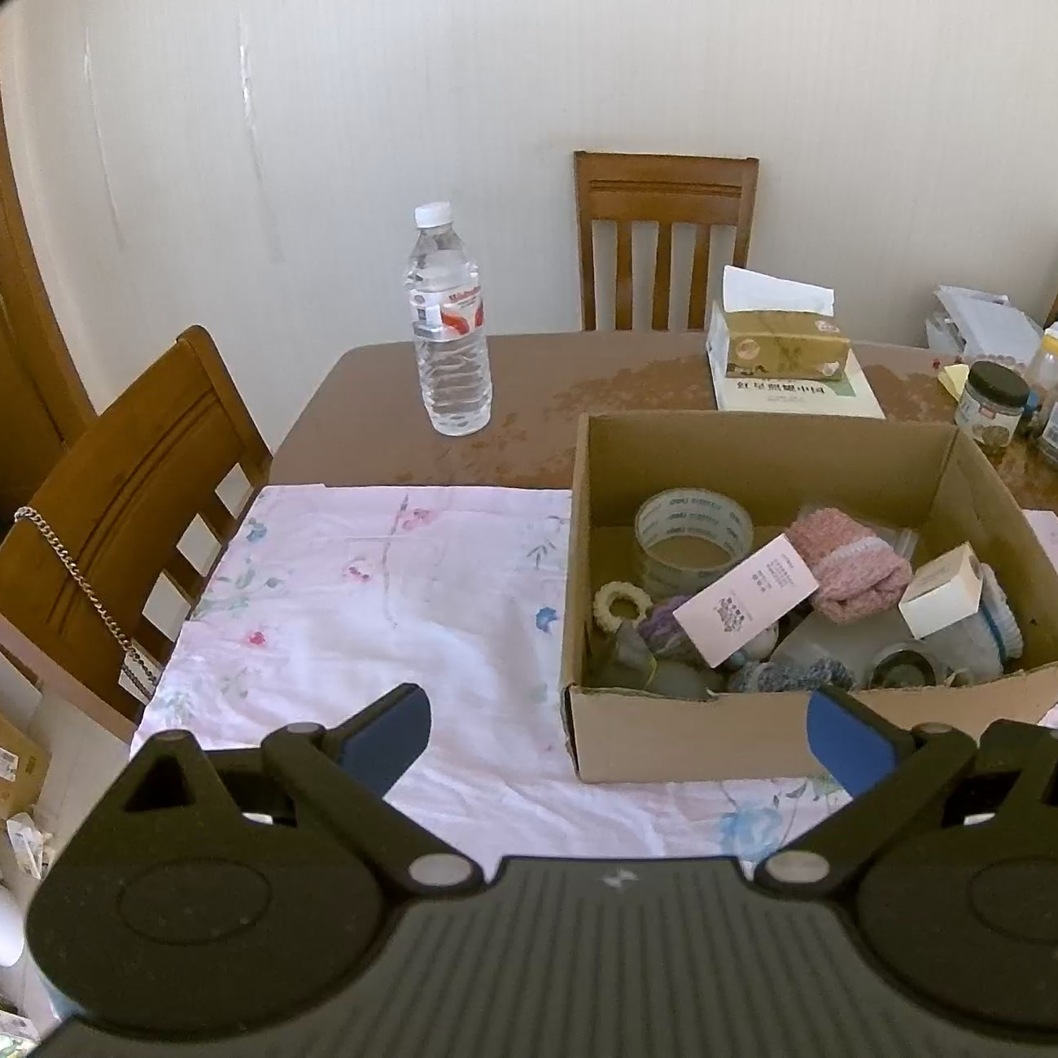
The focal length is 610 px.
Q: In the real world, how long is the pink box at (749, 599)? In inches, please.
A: 3.1 inches
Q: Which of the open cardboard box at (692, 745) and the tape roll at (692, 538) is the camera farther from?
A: the tape roll
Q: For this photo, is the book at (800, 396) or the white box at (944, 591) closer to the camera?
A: the white box
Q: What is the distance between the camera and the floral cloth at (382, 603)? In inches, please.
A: 16.1 inches
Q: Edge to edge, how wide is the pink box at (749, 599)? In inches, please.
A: 1.5 inches
